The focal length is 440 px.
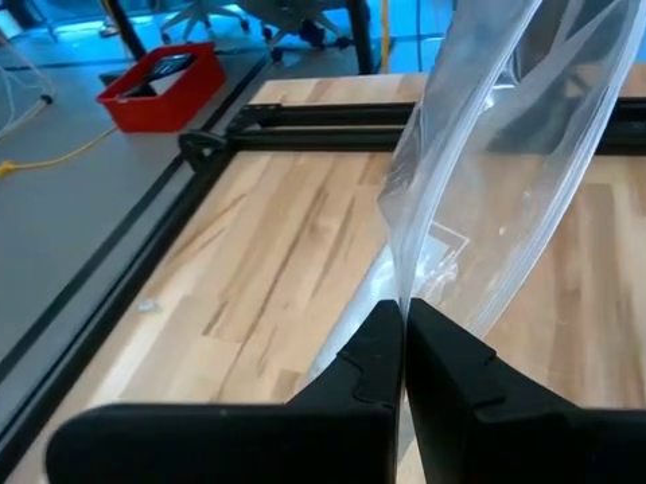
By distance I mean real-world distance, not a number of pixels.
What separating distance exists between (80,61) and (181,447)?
3.941 m

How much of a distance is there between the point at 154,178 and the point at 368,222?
5.837 ft

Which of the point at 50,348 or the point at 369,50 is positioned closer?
the point at 50,348

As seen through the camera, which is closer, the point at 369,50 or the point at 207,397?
the point at 207,397

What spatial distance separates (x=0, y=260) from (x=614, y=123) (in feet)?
7.230

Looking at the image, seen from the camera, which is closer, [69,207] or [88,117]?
[69,207]

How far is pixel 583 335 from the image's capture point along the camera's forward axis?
0.304 metres

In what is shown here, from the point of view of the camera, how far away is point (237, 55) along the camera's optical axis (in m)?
2.670

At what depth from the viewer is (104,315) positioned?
423mm

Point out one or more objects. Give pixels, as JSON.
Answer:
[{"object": "clear bag", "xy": [404, 287]}]

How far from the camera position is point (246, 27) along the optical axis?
2.918 meters

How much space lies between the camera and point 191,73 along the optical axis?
7.351 ft

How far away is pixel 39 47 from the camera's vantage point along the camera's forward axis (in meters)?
3.711

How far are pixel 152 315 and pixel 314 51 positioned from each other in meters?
2.334

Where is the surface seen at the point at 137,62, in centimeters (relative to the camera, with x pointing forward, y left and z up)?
(236.6, 97.3, 94.9)

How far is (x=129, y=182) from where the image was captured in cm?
204.2

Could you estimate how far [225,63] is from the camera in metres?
2.625

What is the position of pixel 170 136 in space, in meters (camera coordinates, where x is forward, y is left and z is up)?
(2.221, 0.755, 0.525)
